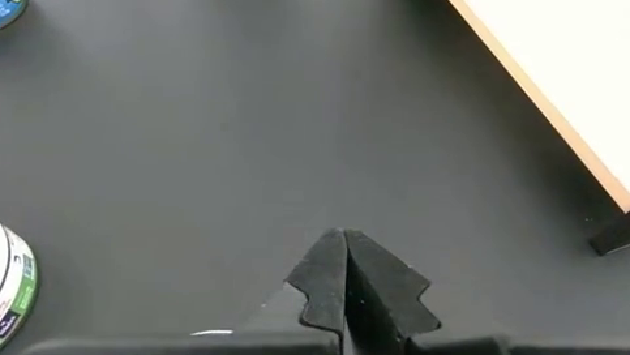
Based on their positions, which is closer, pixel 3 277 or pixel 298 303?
pixel 298 303

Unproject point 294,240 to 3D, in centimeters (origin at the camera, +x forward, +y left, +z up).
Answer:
(25.5, 1.3, -3.8)

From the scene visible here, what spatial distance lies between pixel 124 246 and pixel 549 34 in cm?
31.1

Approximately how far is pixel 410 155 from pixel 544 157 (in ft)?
0.298

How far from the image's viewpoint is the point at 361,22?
14.31 inches

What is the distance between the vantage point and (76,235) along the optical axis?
25.6 centimetres

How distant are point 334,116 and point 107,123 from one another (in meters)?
0.166

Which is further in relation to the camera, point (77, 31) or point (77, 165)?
point (77, 31)

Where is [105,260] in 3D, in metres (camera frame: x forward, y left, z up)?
(0.247, 0.125, -0.049)

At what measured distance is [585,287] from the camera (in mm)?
241

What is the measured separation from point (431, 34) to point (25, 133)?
0.325 meters

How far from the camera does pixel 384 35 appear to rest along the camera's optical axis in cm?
35.5

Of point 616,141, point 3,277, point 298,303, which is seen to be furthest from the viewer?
point 616,141

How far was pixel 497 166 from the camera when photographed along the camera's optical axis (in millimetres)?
285

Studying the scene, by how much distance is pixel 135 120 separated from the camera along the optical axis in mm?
304

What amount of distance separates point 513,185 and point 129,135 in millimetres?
264

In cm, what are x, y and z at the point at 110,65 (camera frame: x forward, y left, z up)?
(33.5, 16.6, 9.0)

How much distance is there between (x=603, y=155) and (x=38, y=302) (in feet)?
1.063

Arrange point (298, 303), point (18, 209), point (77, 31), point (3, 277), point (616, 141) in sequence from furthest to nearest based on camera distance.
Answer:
point (77, 31), point (18, 209), point (616, 141), point (3, 277), point (298, 303)

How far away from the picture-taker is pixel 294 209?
26.6 cm

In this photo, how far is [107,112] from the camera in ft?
1.011

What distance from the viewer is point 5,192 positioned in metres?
0.271

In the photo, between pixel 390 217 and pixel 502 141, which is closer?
pixel 390 217
